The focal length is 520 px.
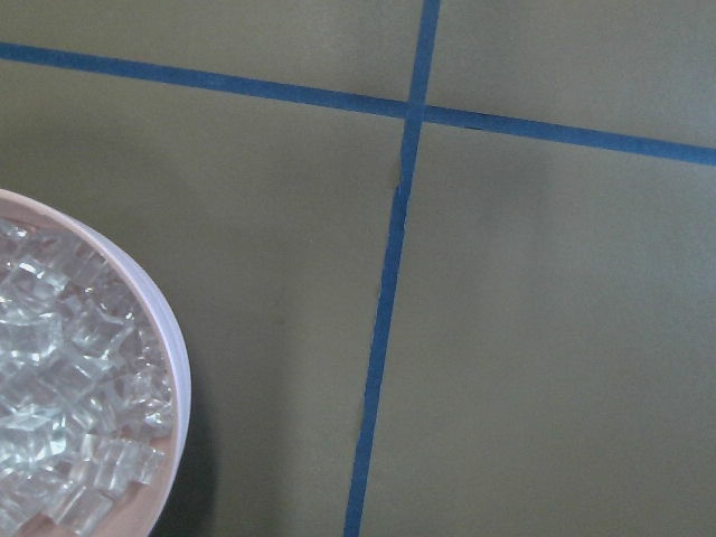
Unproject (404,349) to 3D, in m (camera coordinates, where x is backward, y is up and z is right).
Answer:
(-0.319, -0.051, 0.028)

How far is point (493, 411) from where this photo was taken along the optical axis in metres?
0.321

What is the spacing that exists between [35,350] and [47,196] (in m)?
0.106

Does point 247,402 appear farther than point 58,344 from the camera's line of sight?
Yes

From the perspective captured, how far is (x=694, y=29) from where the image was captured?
0.307 metres

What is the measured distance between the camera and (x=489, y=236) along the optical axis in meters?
0.315

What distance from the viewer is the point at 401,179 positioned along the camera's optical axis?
31.3cm

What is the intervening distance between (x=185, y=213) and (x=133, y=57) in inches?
3.84

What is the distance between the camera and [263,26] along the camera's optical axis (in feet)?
1.012

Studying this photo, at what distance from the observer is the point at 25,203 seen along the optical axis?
0.219 metres

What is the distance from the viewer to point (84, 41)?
310mm

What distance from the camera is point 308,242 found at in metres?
0.316

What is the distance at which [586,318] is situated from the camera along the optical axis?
12.50 inches

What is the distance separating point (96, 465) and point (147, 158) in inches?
6.90

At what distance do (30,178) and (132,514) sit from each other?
0.206 m

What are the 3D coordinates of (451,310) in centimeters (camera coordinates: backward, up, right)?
(-31.8, -2.7, 5.6)

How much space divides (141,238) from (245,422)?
13.0 centimetres

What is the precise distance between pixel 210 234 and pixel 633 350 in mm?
269

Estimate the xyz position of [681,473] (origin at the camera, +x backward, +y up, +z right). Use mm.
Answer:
(-323, -130, 202)

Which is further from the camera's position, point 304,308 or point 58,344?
point 304,308
